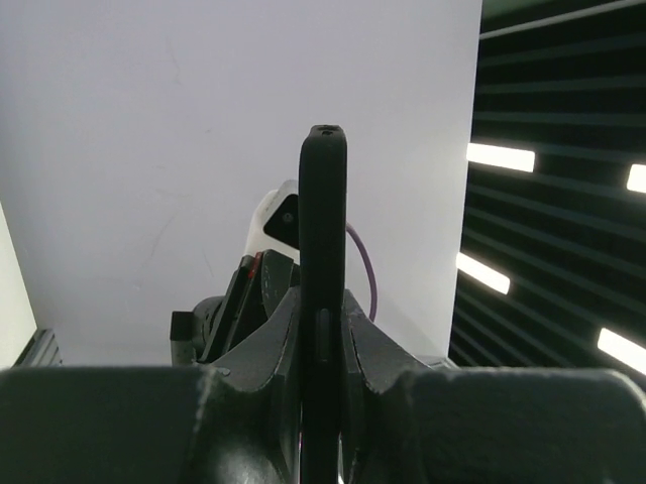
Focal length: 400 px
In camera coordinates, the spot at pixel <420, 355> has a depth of 102 cm.
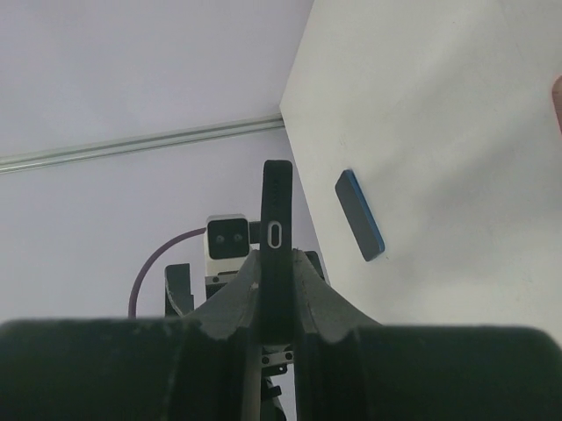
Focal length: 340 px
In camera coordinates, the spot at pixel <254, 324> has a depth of 8 cm.
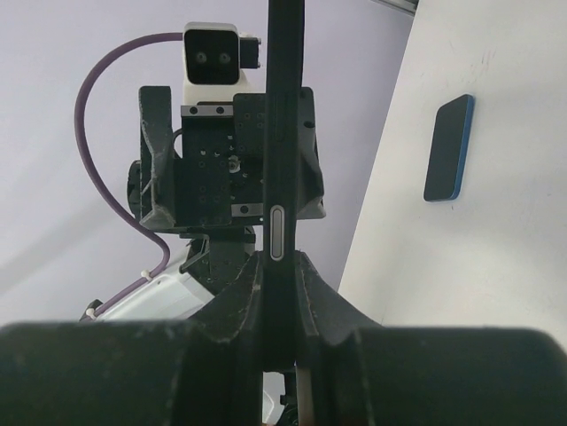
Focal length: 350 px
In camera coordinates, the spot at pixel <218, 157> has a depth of 26 cm.
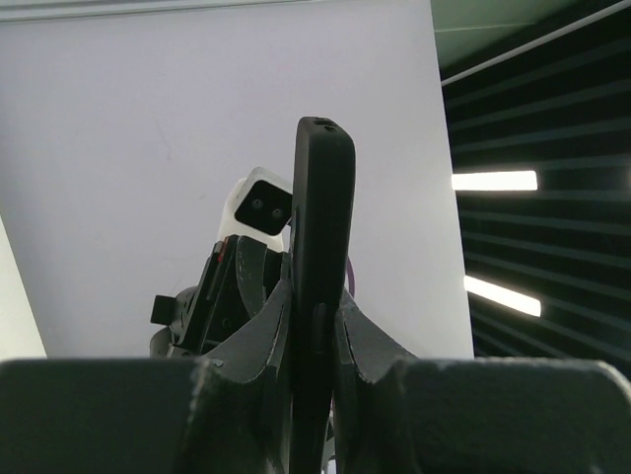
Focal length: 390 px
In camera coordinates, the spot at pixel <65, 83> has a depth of 70 cm.
